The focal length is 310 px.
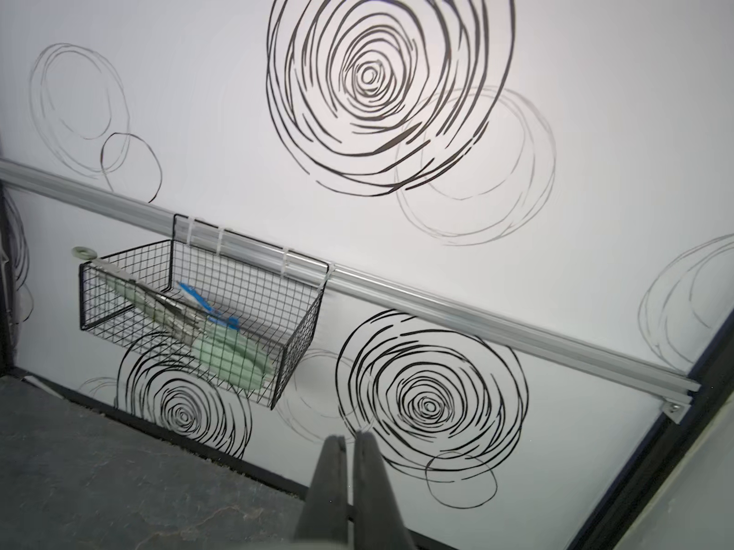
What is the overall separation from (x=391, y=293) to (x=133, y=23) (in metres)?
0.537

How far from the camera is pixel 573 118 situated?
389 mm

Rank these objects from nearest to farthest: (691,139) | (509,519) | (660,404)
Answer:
1. (691,139)
2. (660,404)
3. (509,519)

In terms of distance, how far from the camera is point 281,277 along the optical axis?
0.468 meters

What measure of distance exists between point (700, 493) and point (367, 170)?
1.933 ft

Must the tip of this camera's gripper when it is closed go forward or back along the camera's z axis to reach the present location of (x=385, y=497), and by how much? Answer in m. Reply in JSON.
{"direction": "back", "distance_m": 0.027}

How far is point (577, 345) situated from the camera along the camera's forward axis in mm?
448

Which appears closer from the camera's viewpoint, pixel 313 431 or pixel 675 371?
pixel 675 371

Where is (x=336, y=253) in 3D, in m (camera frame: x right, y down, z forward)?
(-0.050, -0.032, 0.482)

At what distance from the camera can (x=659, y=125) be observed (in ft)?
1.246

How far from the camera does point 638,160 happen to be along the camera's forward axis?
39.2cm

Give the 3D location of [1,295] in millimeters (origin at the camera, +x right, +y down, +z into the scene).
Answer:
(-774, 40, 599)

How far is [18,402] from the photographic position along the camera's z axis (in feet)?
1.843

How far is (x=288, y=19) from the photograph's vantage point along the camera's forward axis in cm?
40.1

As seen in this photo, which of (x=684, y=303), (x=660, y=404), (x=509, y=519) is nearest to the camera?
(x=684, y=303)

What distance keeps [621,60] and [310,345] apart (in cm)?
55.0

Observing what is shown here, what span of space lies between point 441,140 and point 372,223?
0.141 metres

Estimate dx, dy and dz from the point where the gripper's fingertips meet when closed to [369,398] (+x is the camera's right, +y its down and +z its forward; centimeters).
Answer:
(0.8, 15.6, 45.8)

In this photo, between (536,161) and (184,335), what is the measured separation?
0.477m

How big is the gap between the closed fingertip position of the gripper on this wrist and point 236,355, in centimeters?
30.2

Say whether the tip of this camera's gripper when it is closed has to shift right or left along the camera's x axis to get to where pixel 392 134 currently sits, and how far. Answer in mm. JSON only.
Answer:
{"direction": "right", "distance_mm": 40}

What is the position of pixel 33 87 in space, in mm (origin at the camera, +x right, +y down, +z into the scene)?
(-570, -301, 487)

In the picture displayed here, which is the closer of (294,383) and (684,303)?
(684,303)

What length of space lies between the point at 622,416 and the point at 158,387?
83.2 centimetres

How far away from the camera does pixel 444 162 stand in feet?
1.390

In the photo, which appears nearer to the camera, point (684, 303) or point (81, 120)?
point (684, 303)

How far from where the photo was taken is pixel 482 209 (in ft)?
1.420
